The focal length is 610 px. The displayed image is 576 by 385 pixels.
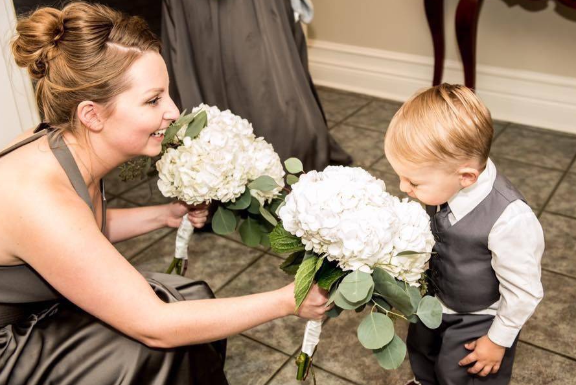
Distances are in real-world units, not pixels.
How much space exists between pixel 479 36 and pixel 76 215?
284cm

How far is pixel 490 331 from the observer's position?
1.37 m

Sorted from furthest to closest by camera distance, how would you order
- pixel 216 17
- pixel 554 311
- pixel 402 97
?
pixel 402 97 → pixel 216 17 → pixel 554 311

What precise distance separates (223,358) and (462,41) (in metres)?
2.26

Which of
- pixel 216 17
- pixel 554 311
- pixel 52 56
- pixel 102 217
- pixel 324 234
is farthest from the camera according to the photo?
pixel 216 17

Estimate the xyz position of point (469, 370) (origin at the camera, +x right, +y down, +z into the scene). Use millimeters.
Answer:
(426, 416, 1440)

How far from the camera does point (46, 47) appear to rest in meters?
1.33

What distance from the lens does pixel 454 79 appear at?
366cm

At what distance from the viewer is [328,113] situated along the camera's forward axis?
3738 mm

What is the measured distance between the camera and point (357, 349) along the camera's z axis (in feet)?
6.47

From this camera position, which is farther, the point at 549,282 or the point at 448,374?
the point at 549,282

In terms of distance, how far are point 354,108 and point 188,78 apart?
1457mm

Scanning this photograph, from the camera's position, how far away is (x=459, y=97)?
4.22ft

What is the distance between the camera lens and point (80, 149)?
142 cm

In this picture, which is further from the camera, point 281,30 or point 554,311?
point 281,30

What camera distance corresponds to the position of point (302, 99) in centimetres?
274

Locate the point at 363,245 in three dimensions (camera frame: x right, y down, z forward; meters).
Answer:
(0.14, 0.10, 1.11)

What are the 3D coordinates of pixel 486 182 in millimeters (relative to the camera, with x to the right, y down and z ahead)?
(435, -23, 1342)

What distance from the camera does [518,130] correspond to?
3.43 meters

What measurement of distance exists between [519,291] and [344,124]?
236 centimetres

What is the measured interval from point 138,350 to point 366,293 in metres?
0.56

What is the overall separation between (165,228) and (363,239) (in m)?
1.73

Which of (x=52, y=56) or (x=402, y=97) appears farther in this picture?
(x=402, y=97)
